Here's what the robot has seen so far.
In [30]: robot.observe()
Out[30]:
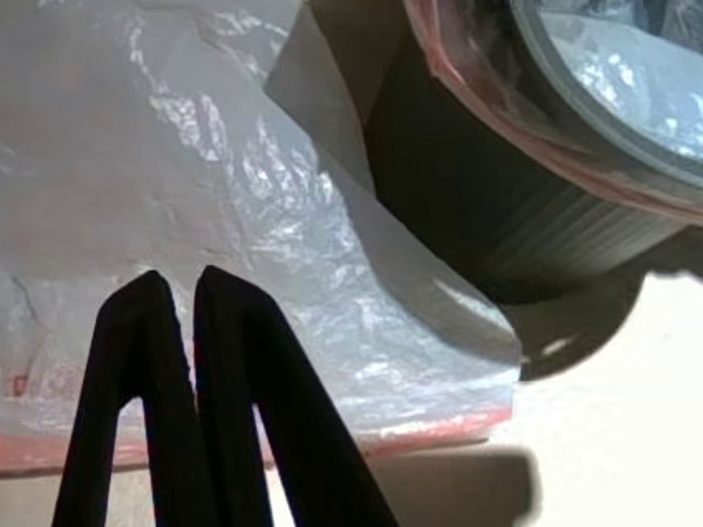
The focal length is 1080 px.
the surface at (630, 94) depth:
53.9 cm
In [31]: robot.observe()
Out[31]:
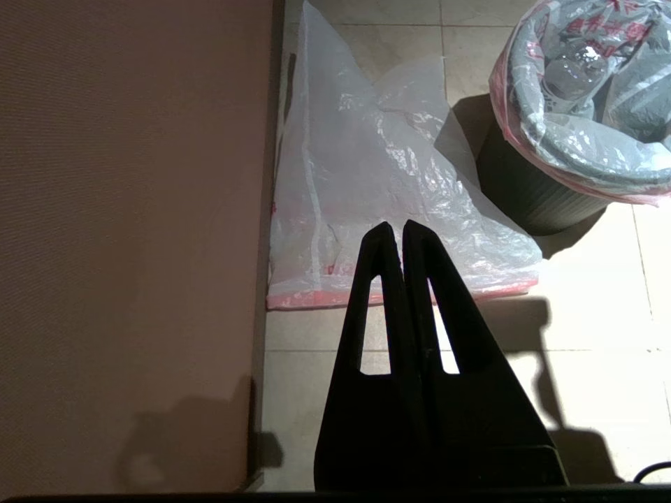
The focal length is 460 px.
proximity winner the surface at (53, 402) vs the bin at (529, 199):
the surface at (53, 402)
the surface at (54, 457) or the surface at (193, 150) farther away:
the surface at (193, 150)
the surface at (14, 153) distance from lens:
21.7 cm
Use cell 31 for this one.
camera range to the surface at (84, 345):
26.3 cm
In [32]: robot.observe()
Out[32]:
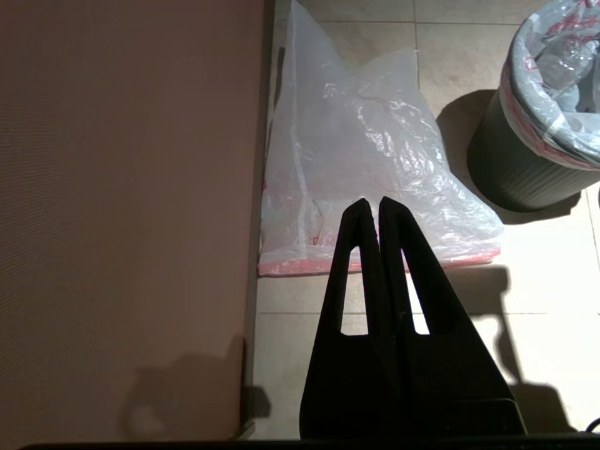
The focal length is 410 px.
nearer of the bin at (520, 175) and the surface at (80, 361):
the surface at (80, 361)
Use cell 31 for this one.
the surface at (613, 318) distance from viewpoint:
70.2 cm
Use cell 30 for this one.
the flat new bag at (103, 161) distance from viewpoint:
65.5 cm
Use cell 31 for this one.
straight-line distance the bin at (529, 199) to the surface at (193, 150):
45.9 cm
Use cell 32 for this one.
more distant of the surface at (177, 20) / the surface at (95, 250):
the surface at (177, 20)
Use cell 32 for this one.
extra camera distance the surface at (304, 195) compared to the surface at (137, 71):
39.5 cm
